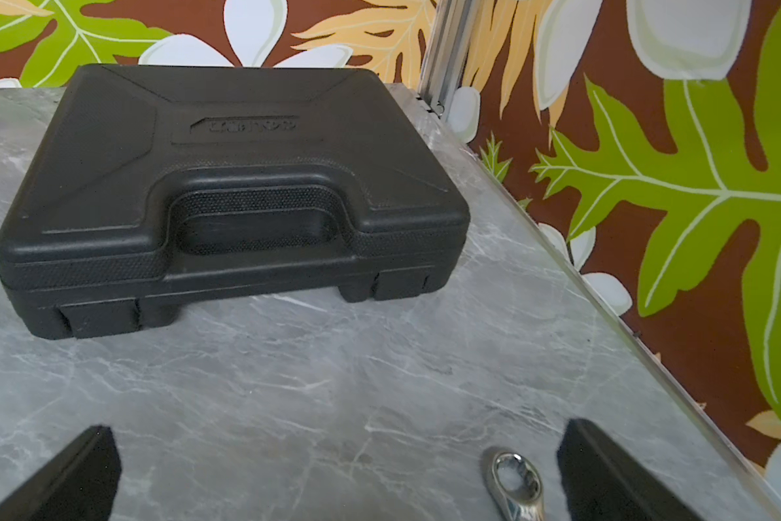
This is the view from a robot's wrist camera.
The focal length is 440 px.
How far forward along the gripper's pointing direction does the black plastic case at (215, 182) sit relative to the gripper's fingertips in centimetres?
15.2

What's the left-right separation from the fingertips to the black plastic case at (215, 182) in centimetres? Count right as positive.
-6.2

